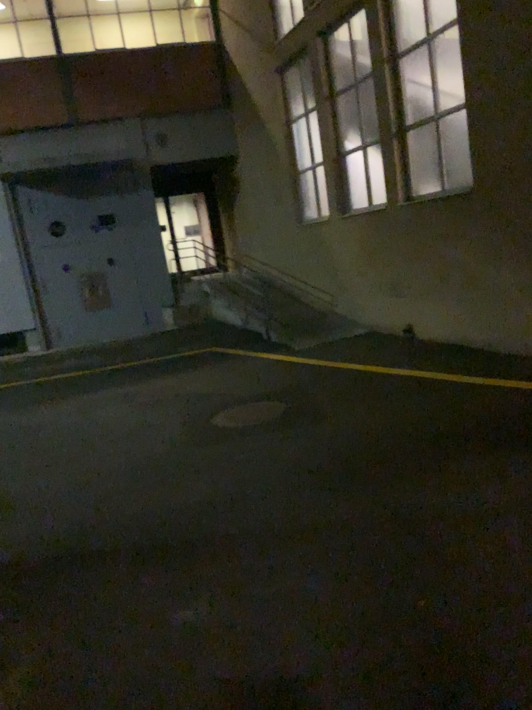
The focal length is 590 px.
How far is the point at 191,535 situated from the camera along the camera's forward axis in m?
3.37

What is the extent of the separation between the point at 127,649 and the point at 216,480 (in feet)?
5.82

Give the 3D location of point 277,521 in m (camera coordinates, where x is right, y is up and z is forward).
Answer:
(0.07, -0.99, 3.36)

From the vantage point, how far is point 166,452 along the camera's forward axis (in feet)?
16.3

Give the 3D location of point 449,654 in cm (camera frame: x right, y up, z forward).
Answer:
(66, -109, 210)

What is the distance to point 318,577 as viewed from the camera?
2.72 meters

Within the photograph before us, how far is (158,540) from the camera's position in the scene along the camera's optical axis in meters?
3.37

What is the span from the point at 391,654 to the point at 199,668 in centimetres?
72

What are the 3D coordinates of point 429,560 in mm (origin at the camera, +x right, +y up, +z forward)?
(758, -979, 2709)

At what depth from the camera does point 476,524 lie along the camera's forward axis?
296 cm

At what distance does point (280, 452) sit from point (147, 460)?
1.15 m

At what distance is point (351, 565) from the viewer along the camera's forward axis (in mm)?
2766

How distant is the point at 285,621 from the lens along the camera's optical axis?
2.44 metres

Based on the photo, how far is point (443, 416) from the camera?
466cm

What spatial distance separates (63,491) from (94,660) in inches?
85.7

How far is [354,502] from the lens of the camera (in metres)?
3.44
